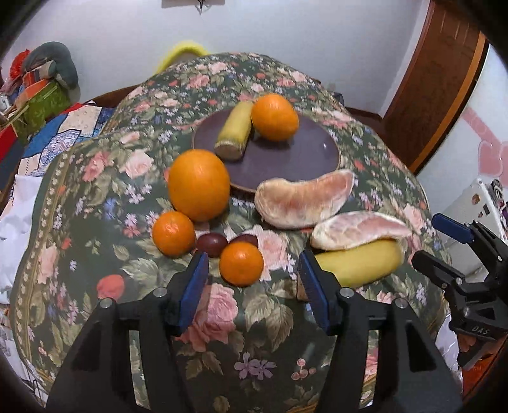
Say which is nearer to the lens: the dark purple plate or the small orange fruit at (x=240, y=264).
The small orange fruit
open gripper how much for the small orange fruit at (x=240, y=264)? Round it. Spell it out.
Three centimetres
